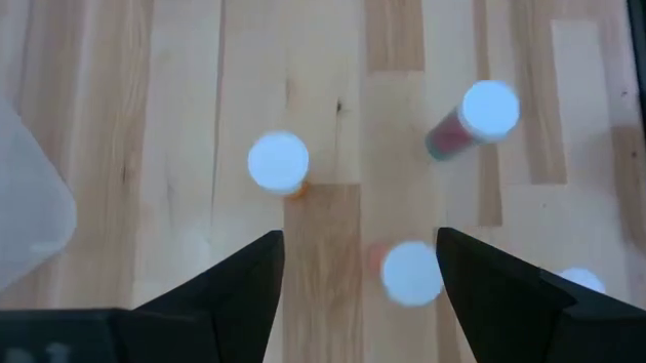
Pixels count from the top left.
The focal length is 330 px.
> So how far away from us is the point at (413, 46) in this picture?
8.5 in
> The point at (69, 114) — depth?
8.1 in
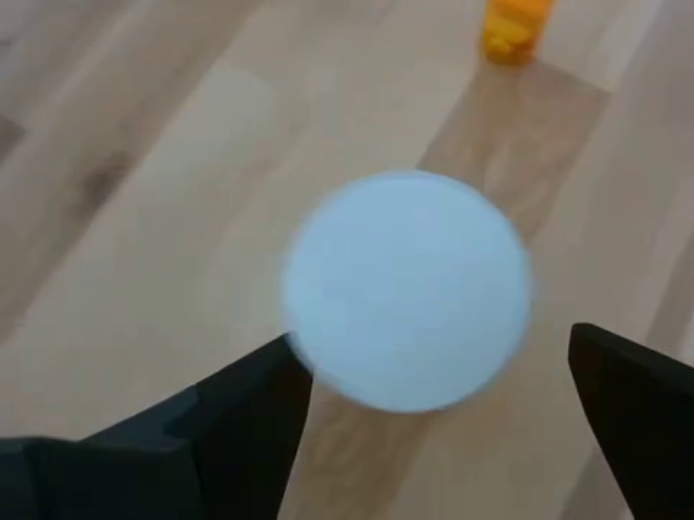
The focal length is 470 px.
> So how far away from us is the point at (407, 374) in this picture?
3.1 in
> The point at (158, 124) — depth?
6.8 in
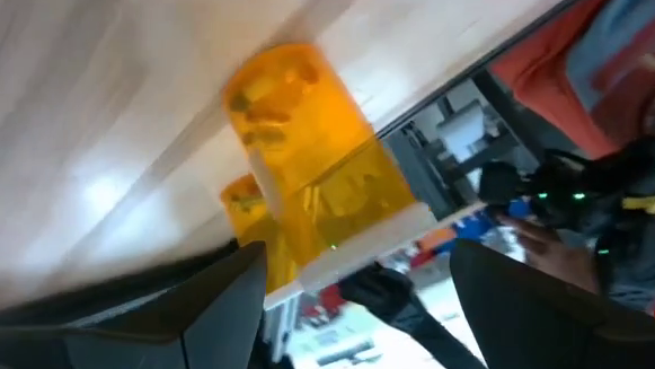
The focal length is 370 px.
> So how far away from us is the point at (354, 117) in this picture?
4.2 in
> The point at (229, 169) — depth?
6.9 in
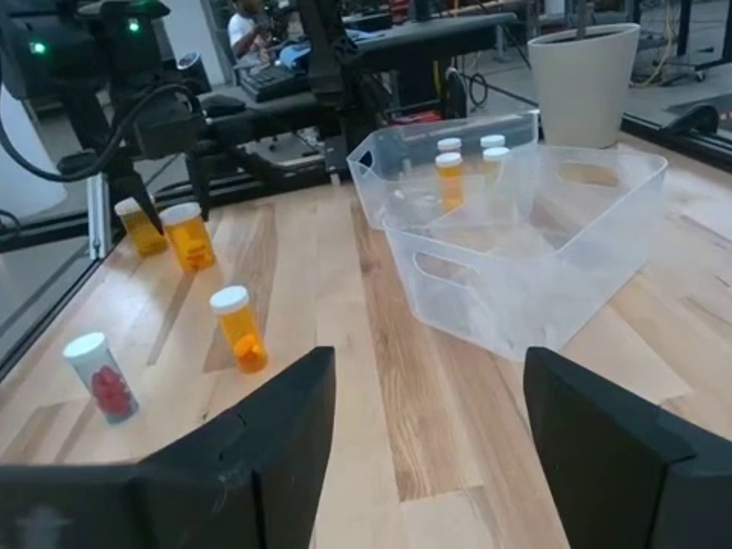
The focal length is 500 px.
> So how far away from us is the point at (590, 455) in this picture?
2.8 in
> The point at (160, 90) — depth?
17.9 in
